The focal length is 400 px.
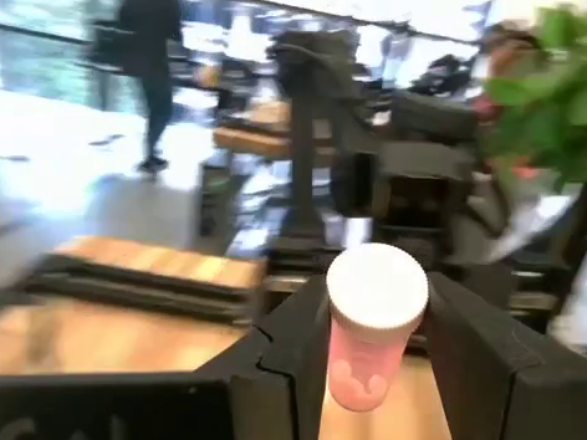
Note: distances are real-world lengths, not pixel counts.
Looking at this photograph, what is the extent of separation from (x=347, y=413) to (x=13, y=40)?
5065 millimetres

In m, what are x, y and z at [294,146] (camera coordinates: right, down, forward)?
(0.002, -0.094, 0.517)

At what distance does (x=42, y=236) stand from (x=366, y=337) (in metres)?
2.75

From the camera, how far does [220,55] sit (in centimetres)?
379.5

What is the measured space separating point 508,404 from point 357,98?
15.87 inches

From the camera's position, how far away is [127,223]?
2706 millimetres

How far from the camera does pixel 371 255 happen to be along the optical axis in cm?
10.6

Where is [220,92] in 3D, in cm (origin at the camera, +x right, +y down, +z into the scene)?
(-65.8, -117.1, 379.7)

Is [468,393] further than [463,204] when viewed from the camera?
No

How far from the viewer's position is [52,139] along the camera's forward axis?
4.03m

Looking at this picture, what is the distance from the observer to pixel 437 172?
22.5 centimetres

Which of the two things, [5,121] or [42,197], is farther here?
[5,121]

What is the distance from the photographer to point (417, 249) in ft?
0.79

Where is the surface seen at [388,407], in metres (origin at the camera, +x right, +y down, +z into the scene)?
(0.115, 0.226, 0.472)

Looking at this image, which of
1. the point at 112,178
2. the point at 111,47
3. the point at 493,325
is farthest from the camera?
the point at 111,47

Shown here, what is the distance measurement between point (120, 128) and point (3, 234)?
211.7 cm

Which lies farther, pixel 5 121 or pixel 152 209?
pixel 5 121

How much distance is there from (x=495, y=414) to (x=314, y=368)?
0.03m

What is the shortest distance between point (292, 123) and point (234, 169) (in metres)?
1.60

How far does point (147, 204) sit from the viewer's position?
3030 mm

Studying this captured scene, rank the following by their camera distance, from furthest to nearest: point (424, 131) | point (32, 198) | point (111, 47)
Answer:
point (111, 47) > point (32, 198) > point (424, 131)

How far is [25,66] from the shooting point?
427.1 cm

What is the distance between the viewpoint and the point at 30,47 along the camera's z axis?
4.20 m
